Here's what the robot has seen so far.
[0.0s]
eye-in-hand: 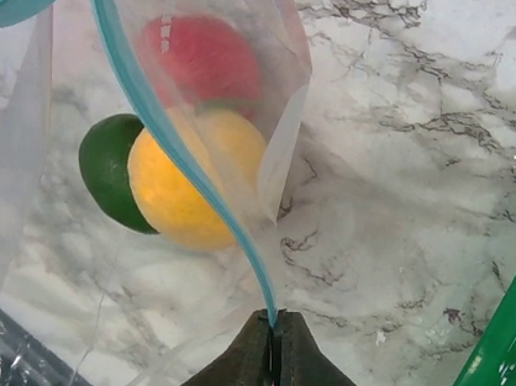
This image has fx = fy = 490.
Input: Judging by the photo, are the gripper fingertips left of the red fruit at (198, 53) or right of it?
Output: right
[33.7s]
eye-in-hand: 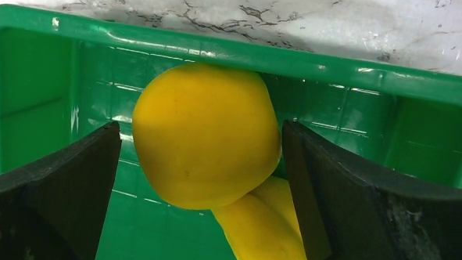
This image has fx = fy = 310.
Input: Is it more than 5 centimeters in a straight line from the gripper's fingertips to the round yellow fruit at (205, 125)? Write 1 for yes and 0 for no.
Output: 0
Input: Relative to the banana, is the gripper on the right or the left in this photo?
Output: left
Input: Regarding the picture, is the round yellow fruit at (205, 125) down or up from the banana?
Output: up
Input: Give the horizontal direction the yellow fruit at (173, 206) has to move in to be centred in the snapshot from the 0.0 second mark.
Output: right
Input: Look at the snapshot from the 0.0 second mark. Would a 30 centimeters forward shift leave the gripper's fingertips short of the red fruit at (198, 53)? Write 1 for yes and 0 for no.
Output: 0
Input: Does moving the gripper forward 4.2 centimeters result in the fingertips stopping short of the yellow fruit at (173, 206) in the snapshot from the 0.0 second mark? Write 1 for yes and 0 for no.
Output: 1
